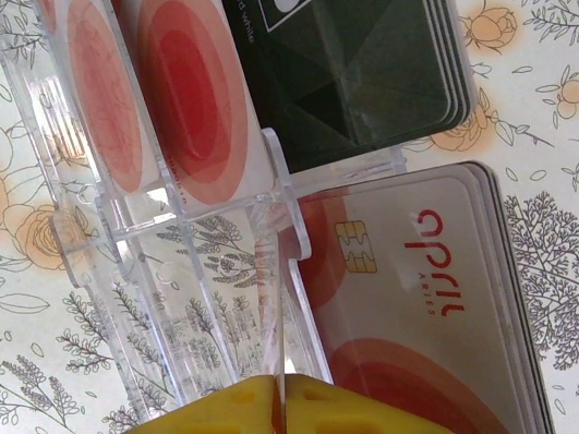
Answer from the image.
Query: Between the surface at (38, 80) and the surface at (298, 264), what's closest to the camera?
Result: surface at (298, 264)
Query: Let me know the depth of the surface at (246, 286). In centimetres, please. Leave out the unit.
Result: 17.8
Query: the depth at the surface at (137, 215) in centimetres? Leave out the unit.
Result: 17.1
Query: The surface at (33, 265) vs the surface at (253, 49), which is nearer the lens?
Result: surface at (253, 49)
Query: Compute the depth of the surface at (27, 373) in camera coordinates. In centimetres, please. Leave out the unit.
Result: 17.3
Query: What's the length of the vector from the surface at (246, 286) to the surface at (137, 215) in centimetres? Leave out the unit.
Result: 5.3
